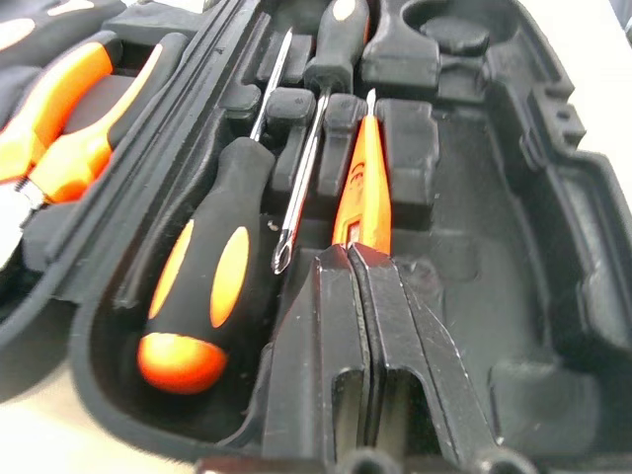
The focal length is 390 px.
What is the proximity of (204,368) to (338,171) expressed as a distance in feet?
0.247

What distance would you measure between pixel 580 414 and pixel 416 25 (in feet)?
0.624

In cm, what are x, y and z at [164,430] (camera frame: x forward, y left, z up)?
(7.7, 3.0, -3.8)

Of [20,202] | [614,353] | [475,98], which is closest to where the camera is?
[614,353]

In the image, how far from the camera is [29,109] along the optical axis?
140 mm

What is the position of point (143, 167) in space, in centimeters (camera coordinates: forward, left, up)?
(12.2, 5.3, 2.2)

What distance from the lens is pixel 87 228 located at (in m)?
0.107

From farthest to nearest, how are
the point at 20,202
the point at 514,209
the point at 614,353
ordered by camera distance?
the point at 514,209
the point at 20,202
the point at 614,353

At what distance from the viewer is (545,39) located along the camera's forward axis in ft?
0.569

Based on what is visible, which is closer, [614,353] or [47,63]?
[614,353]

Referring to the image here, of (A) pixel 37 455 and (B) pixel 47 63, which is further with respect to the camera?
(B) pixel 47 63

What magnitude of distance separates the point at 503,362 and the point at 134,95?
0.499 ft

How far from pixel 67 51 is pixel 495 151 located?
18.3 centimetres

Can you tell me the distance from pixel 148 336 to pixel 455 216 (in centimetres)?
10.3

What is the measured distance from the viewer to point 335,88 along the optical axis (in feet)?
0.533

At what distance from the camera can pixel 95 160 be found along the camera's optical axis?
128 millimetres

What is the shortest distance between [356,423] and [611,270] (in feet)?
0.285

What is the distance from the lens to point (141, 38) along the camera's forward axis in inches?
7.23

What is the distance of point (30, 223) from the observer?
0.372 ft

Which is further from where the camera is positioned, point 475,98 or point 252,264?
point 475,98

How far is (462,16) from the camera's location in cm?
20.9

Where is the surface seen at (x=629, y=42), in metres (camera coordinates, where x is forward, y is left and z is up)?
(0.231, -0.189, 0.117)

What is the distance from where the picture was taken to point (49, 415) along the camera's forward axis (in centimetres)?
10.0
